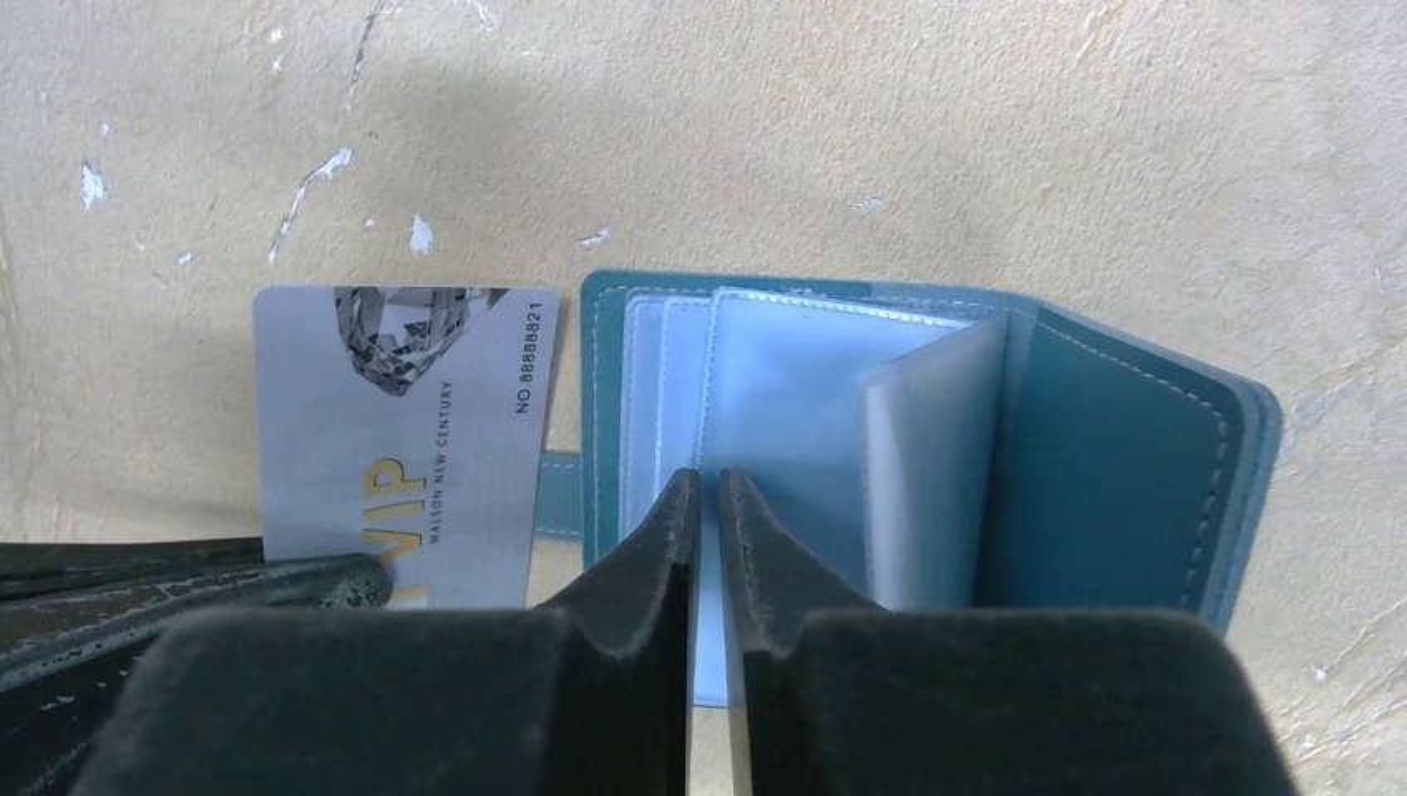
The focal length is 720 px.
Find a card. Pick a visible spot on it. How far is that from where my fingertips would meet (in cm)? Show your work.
Where the fingertips would meet: pixel (709, 484), depth ≈ 15.0 cm
Card: pixel (402, 372), depth ≈ 13.3 cm
Forward = object depth − fingertip depth = 13.3 − 15.0 = -1.7 cm
Right of the fingertips ≈ -5.7 cm
Down from the fingertips ≈ -2.2 cm
Total distance = √(forward² + right² + down²) = √((-1.7)² + (-5.7)² + (-2.2)²) = 6.3 cm
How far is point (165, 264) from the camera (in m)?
0.154
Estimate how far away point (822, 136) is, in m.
0.138
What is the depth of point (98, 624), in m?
0.099
